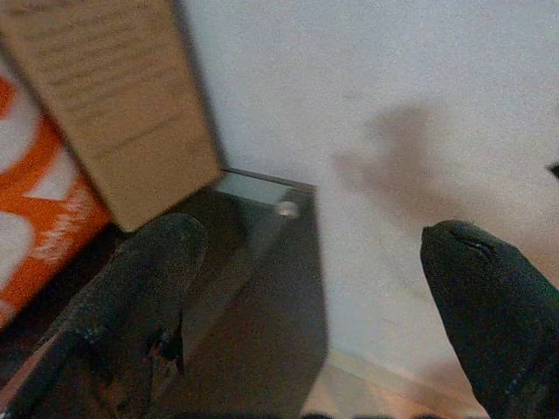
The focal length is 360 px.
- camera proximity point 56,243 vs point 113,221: point 56,243
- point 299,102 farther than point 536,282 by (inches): 16
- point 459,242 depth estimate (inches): 3
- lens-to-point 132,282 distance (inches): 3
